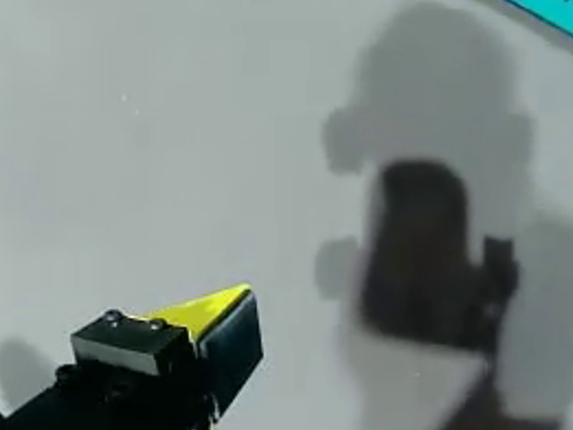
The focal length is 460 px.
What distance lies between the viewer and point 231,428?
367mm

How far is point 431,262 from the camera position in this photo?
306 mm

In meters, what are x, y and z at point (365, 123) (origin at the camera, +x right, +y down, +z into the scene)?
(0.052, -0.061, 0.304)

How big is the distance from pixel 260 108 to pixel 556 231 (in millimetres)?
224

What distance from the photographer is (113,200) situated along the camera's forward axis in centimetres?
36.4

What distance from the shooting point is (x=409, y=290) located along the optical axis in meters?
0.31

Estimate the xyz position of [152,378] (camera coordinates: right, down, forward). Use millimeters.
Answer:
(-26, 31, 82)

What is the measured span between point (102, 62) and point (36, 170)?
0.12 meters

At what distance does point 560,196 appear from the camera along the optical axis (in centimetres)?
27.7

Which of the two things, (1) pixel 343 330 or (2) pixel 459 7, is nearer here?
(2) pixel 459 7

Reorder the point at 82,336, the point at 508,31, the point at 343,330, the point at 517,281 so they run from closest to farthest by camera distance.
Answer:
1. the point at 82,336
2. the point at 508,31
3. the point at 517,281
4. the point at 343,330

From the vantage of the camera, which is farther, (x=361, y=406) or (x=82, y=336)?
(x=361, y=406)

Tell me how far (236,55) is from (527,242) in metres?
0.24

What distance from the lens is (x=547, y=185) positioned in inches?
10.94

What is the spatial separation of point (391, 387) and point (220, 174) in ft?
0.65

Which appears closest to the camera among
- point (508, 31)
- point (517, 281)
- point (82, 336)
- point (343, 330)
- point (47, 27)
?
point (82, 336)

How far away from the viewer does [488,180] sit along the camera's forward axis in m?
0.29

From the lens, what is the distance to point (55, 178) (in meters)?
0.38

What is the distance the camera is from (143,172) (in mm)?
353

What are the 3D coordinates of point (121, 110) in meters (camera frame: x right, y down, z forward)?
(-0.135, -0.075, 0.352)

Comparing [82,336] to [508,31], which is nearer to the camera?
[82,336]

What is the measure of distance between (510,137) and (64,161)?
1.172 ft

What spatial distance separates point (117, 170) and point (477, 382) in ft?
1.04
